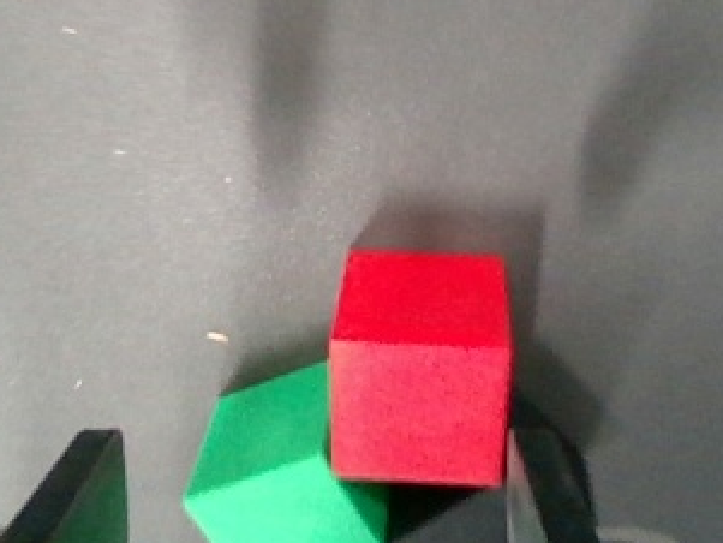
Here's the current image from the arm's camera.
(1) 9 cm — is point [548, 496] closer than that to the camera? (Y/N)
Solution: N
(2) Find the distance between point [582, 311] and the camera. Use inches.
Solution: ~8.3 in
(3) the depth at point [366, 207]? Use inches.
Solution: ~7.9 in
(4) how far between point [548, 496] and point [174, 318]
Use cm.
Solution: ~11.0 cm
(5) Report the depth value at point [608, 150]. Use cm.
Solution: ~19.0 cm
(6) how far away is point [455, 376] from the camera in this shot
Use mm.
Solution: ~168 mm
